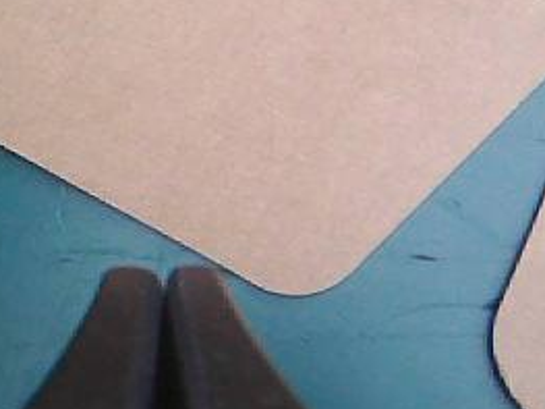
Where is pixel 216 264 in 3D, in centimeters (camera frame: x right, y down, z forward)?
(-1.4, 1.5, 25.7)

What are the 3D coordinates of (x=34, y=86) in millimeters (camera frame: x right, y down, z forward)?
(-62, -30, 260)

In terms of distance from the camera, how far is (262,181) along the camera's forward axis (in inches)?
10.21

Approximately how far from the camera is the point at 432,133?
0.26 metres

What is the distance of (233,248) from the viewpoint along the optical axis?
258mm

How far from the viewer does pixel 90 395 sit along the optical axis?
90 millimetres

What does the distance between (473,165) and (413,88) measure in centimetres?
2.4

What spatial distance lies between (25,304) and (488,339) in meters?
0.11

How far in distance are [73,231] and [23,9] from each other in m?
0.06

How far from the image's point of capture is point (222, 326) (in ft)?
0.34

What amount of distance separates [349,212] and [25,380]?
0.09 metres

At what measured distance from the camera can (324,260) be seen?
0.26 meters

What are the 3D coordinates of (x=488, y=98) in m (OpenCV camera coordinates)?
(0.053, -0.027, 0.263)

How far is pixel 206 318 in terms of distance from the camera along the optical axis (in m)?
0.11

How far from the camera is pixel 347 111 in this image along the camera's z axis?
261 mm

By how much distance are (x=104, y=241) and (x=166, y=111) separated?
1.44 inches

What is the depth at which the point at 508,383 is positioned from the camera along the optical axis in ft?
0.84

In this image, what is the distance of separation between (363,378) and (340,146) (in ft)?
0.18
